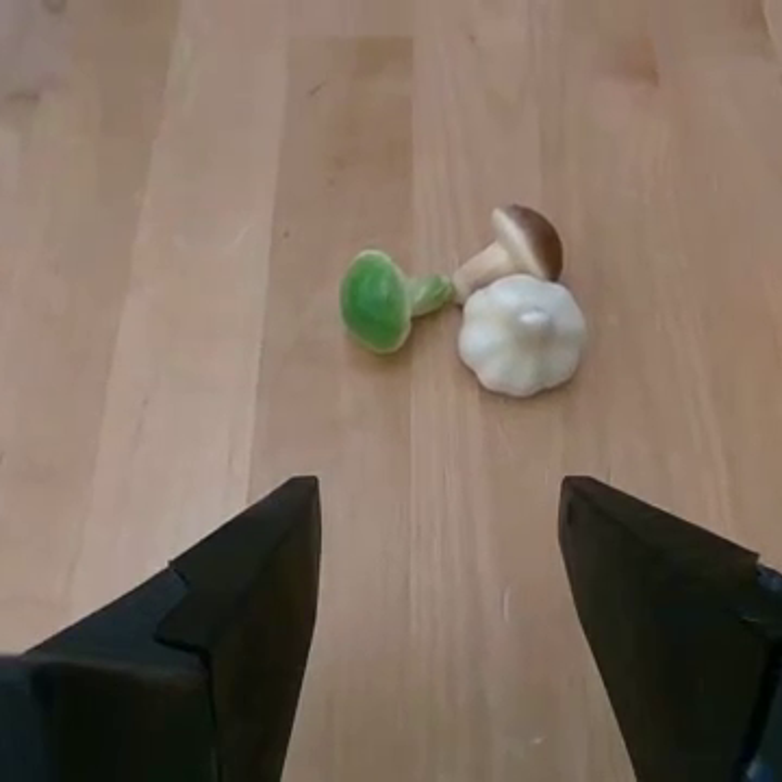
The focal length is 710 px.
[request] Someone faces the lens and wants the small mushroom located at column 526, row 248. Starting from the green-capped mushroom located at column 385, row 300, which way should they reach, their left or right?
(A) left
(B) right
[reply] A
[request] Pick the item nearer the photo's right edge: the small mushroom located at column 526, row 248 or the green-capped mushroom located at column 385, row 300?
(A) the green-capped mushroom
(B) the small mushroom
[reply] B
